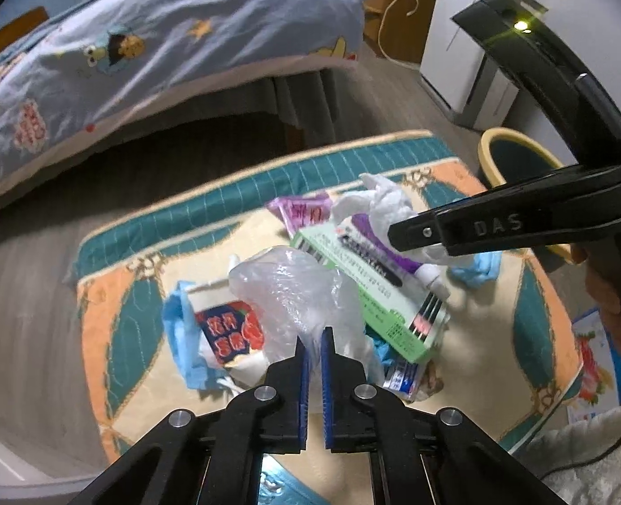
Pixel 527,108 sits 68.4 centimetres from the camera.
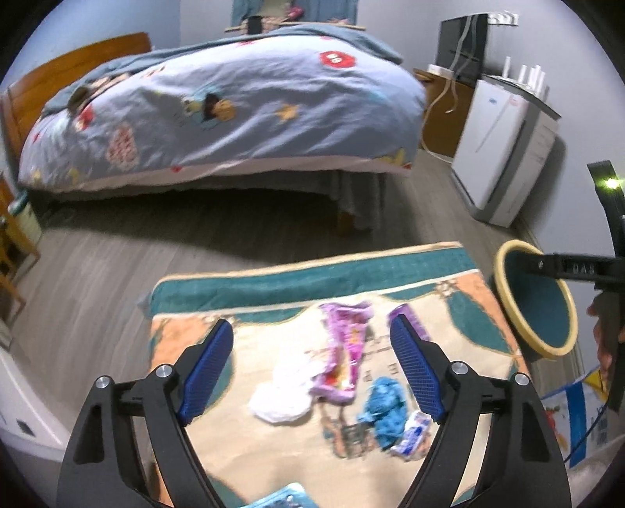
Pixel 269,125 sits 44.6 centimetres from the camera.
